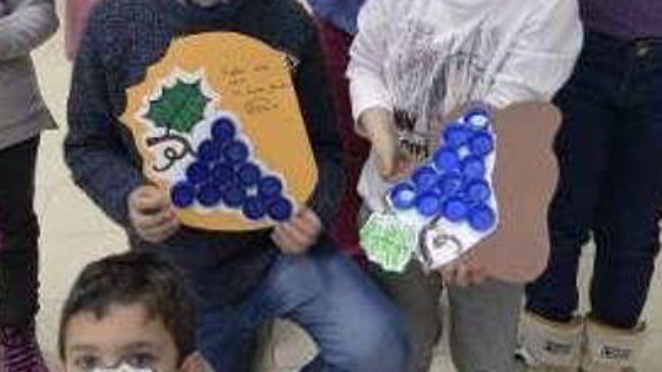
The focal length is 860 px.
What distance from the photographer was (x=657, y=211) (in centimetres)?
146

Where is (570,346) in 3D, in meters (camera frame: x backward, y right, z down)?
(-1.62, 0.43, 0.28)

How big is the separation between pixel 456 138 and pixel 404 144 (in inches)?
5.4

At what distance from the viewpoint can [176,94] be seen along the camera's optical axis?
118cm

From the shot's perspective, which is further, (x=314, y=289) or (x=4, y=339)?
(x=4, y=339)

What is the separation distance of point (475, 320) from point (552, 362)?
0.29 meters

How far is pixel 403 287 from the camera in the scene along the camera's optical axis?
1437 millimetres

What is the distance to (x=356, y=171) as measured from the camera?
1652 millimetres

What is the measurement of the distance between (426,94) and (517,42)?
6.0 inches

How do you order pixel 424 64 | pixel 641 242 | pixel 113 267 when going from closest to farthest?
pixel 113 267 → pixel 424 64 → pixel 641 242

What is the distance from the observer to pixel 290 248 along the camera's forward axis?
1.34 meters

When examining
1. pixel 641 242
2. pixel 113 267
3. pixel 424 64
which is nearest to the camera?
pixel 113 267

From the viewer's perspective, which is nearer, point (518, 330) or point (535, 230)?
point (535, 230)

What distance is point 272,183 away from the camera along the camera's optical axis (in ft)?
4.10

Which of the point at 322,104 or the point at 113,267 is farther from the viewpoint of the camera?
the point at 322,104

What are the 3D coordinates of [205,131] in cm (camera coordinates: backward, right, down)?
(-121, -18, -8)

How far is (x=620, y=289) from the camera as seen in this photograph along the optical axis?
1.54 m

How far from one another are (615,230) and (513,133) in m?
0.46

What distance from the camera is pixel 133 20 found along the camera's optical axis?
1253mm

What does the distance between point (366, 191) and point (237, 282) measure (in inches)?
9.9

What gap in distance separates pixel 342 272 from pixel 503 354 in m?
0.30

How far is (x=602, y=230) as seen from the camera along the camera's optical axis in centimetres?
153

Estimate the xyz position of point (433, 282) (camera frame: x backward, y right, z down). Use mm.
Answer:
(-1445, 166, 155)
